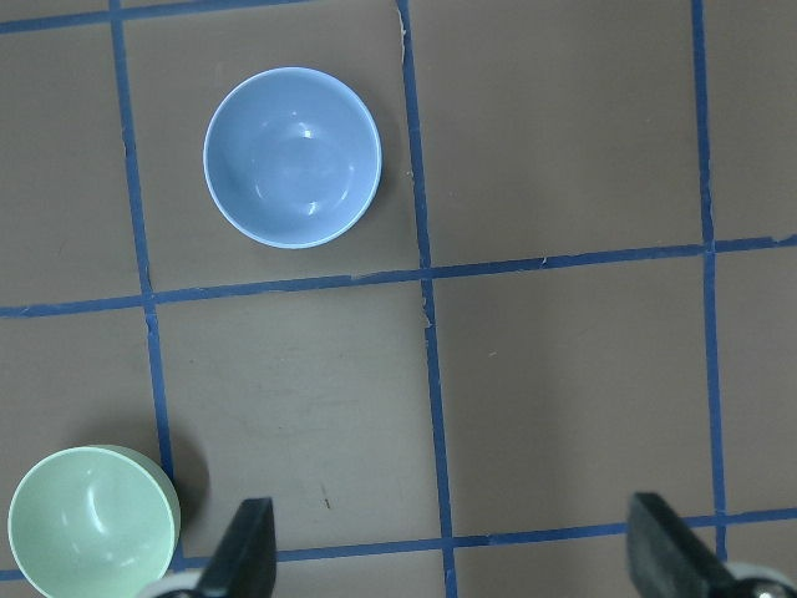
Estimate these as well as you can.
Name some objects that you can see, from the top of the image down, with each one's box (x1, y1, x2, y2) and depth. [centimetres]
light blue bowl: [203, 67, 381, 248], 48.0 cm
light green cup: [7, 446, 181, 598], 50.7 cm

